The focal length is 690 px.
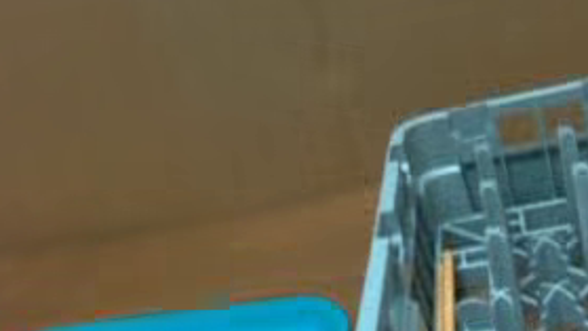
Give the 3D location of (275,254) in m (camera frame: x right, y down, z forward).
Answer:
(-0.015, 0.078, 0.610)

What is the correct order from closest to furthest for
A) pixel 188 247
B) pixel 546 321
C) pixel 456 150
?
pixel 546 321 < pixel 456 150 < pixel 188 247

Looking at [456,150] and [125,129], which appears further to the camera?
[125,129]

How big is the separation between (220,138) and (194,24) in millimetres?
110

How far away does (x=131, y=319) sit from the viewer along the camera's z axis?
54.7 centimetres

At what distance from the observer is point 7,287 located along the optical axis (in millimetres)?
745

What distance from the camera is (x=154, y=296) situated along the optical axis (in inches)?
24.04

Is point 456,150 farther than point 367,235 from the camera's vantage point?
No

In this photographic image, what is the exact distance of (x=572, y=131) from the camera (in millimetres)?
447

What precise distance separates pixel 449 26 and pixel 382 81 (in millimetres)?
76

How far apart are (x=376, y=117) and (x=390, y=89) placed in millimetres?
30

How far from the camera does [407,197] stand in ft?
1.452

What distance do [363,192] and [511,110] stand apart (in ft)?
0.687

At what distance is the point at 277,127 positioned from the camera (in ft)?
2.104

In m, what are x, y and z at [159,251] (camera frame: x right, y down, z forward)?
(-0.131, 0.085, 0.698)

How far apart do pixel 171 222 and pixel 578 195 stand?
42.1cm

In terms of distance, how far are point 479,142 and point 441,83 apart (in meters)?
0.121

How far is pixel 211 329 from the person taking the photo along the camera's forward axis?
50.4cm

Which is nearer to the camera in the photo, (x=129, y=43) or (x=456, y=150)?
(x=456, y=150)

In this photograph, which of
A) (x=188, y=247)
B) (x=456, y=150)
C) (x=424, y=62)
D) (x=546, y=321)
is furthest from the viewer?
(x=188, y=247)

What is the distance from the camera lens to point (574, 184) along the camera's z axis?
0.427 metres

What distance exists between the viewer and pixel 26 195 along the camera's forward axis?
0.750 metres

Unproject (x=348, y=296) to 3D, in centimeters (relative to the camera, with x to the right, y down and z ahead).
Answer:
(4.2, 9.7, 50.8)
